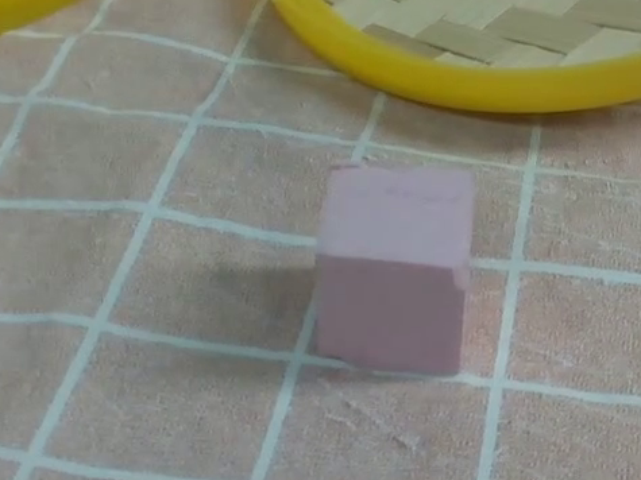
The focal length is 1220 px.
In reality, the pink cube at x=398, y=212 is 0.033 meters wide.
